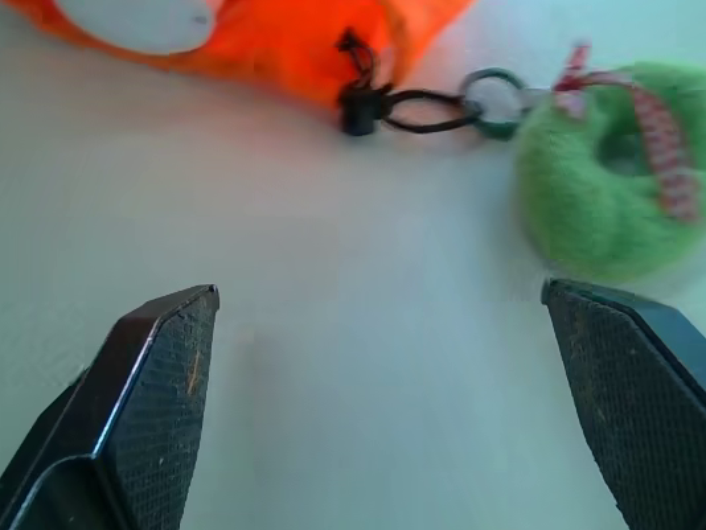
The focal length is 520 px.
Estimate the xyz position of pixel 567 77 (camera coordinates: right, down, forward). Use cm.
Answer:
(6.1, -5.3, 15.0)

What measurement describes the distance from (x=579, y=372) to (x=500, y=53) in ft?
0.404

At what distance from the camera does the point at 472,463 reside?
0.110 m

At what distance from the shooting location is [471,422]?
115mm

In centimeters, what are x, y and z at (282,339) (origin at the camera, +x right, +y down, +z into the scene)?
(-1.6, 1.7, 11.8)

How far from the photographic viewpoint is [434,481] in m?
0.108

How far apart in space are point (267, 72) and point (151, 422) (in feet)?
0.352

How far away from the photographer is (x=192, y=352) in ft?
0.272

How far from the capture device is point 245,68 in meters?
0.145

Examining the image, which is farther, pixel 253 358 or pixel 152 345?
pixel 253 358

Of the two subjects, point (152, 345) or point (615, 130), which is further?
point (615, 130)

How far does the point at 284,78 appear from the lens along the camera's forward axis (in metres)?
0.144

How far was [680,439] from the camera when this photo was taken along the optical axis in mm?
64

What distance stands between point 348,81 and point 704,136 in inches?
3.71

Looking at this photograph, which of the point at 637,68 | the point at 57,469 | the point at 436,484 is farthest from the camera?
the point at 637,68

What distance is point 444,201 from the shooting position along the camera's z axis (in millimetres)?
147

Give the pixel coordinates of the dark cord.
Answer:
[411, 103]
